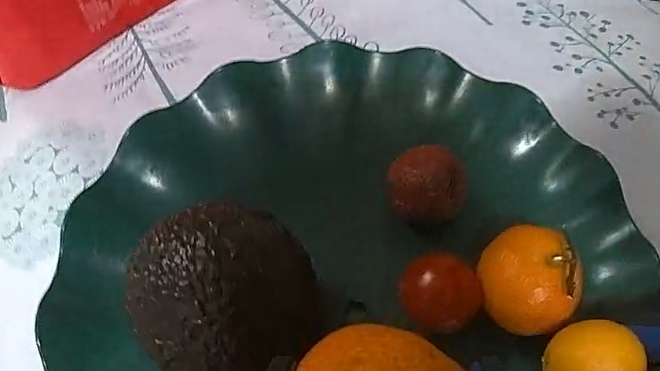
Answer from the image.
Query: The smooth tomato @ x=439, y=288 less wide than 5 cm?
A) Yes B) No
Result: A
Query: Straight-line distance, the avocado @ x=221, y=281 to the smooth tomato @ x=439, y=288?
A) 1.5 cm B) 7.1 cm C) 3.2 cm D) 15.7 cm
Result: B
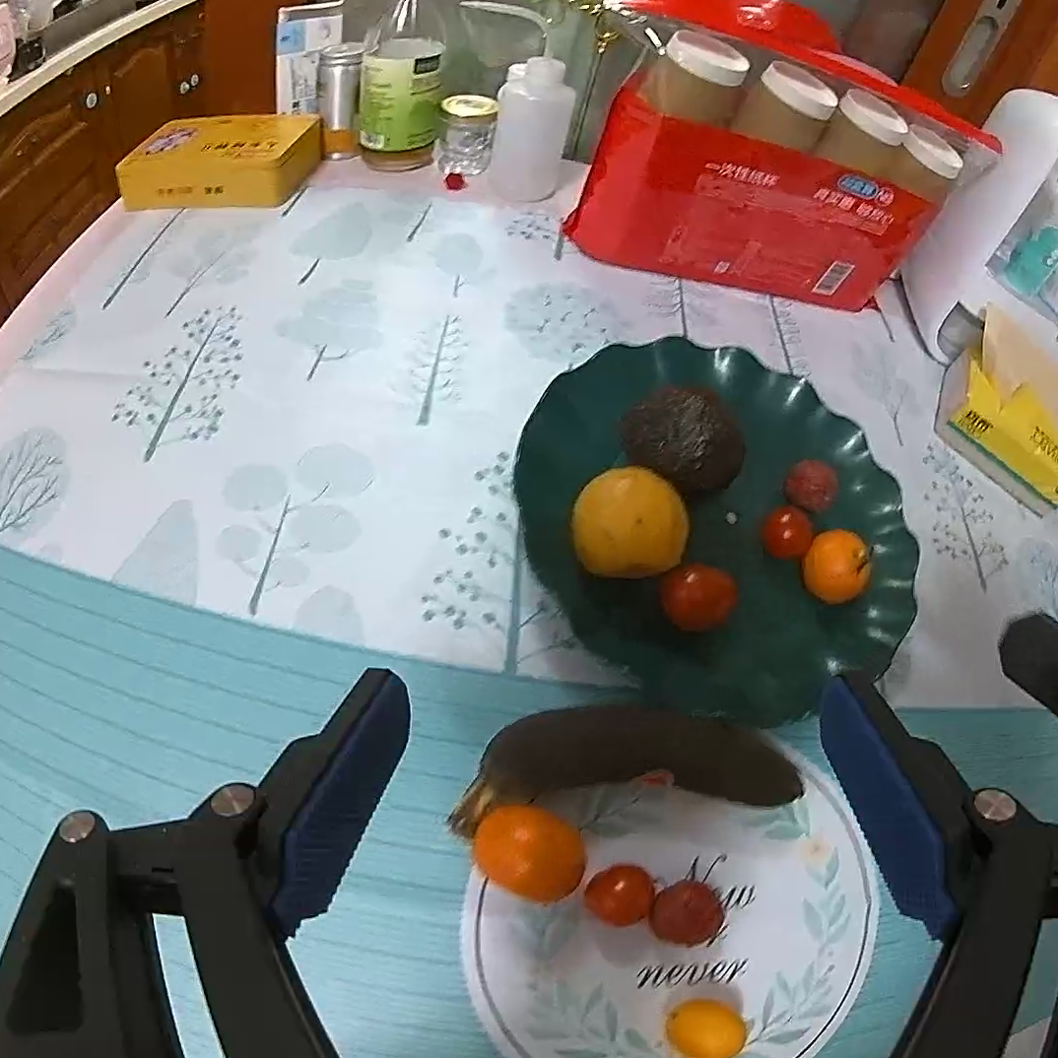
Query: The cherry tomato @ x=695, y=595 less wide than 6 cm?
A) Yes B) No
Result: A
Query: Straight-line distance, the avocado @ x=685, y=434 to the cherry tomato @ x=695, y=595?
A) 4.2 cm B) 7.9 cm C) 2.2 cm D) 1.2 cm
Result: B
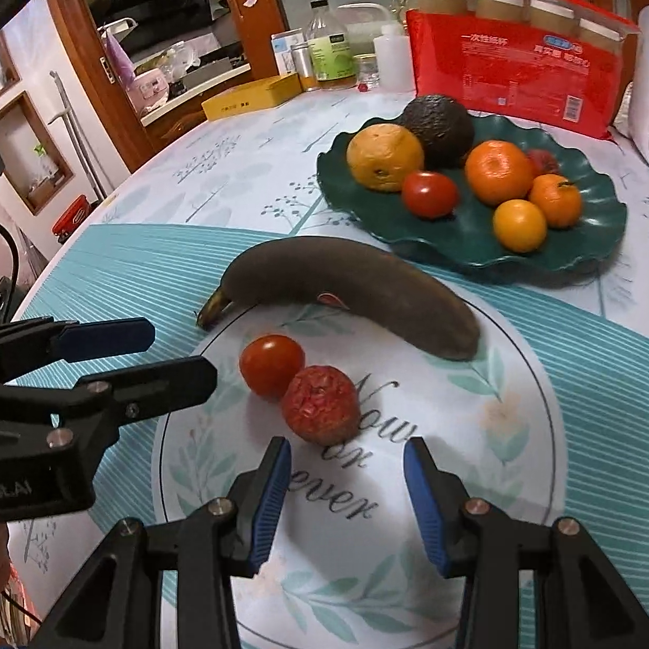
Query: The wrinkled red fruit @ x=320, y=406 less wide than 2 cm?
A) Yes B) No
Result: B
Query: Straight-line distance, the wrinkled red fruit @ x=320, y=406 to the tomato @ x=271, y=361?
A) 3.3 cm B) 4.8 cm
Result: A
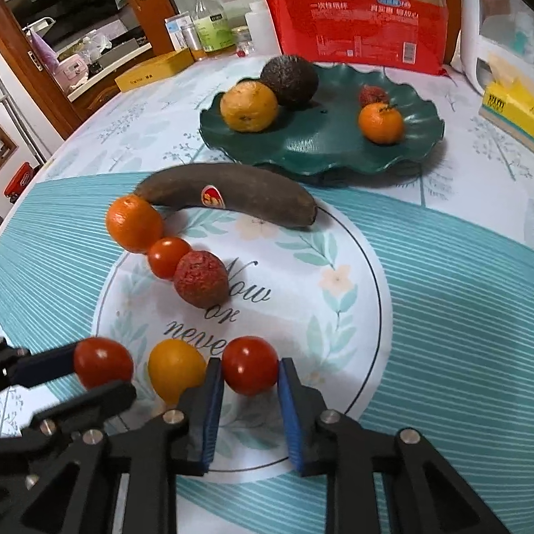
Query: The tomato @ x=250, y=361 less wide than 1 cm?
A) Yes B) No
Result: B
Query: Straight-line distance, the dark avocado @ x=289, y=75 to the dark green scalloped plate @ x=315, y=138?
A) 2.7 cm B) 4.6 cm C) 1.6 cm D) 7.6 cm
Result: D
